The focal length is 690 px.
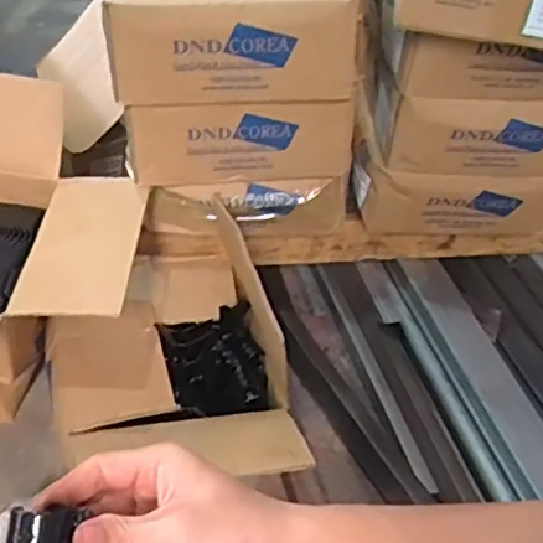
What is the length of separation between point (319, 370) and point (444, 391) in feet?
0.615

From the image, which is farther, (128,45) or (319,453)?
(319,453)

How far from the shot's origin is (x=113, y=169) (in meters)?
1.351

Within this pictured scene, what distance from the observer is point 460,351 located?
42.69 inches

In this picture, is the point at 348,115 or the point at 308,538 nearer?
the point at 308,538

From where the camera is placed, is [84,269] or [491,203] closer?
[84,269]

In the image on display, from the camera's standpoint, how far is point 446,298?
115.7cm

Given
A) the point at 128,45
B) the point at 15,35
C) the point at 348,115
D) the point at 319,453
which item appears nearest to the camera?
the point at 128,45

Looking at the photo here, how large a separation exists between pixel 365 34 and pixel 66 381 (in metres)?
0.686

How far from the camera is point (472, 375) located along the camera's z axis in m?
1.059

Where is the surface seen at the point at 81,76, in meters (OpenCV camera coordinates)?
(-0.395, -0.405, 1.412)

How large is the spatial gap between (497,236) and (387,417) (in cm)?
36.3

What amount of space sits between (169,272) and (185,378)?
19.2 cm

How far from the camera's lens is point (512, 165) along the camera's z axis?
3.389ft

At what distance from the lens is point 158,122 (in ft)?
2.989

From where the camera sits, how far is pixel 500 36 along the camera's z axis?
0.830 metres

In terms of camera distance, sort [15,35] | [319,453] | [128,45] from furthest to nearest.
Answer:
1. [15,35]
2. [319,453]
3. [128,45]

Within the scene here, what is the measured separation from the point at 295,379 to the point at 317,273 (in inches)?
8.49

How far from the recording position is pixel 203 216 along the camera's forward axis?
1.066 metres

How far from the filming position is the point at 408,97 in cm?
92.9

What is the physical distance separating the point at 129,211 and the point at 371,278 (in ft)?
1.468

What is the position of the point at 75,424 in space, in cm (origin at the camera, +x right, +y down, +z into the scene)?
(-23.9, 18.6, 84.7)

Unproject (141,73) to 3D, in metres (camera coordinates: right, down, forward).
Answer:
(-0.162, -0.247, 0.854)
